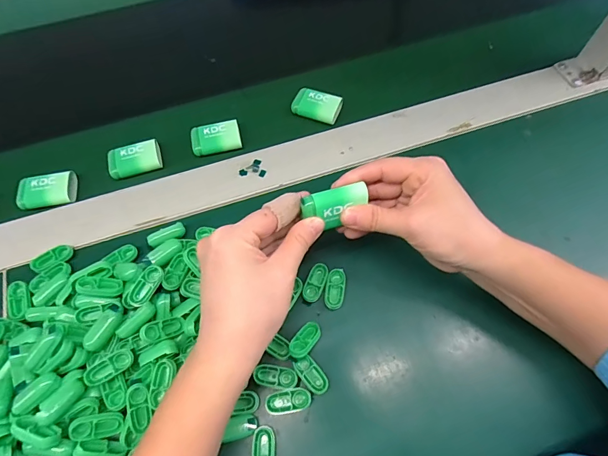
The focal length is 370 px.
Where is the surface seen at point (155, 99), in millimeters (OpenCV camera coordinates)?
(-491, -425, 1223)

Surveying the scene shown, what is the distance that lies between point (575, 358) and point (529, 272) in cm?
9.7

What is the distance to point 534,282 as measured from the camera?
25.0cm

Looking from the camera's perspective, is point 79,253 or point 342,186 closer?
point 342,186

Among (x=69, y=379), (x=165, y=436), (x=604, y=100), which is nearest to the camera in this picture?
(x=165, y=436)

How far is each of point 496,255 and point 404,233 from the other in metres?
0.062

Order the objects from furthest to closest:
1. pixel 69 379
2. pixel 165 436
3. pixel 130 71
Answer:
pixel 130 71 → pixel 69 379 → pixel 165 436

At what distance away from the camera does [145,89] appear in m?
1.171

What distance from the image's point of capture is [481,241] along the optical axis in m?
0.255

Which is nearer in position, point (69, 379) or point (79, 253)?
point (69, 379)

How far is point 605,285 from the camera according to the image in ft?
0.828

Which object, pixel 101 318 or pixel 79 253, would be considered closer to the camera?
pixel 101 318

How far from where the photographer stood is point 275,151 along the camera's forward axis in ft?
1.263

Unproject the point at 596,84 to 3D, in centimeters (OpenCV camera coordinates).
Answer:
(32.4, -15.9, 40.9)

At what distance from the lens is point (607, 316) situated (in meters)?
0.242

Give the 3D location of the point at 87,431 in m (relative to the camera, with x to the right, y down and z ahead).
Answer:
(-0.153, 0.144, 0.262)

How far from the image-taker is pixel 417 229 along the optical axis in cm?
25.9

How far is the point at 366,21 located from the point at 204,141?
0.566 m

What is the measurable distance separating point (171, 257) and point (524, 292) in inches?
10.82

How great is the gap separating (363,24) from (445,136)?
0.501 metres

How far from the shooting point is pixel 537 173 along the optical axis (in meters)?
0.382

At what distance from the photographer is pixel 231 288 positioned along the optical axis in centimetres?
22.8

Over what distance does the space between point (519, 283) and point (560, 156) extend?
207 millimetres
